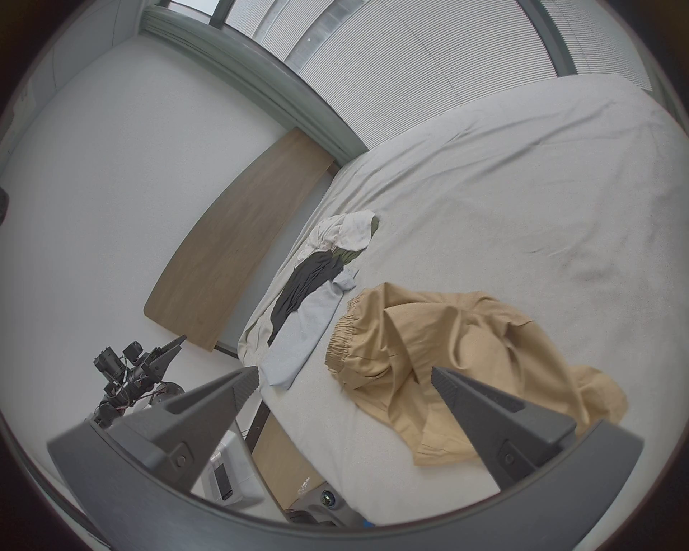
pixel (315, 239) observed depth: 66.0 cm.
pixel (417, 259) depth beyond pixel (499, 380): 24.6 cm.
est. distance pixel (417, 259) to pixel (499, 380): 27.6 cm.
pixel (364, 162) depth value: 100.6 cm.
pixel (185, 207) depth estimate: 74.8 cm.
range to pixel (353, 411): 27.4 cm.
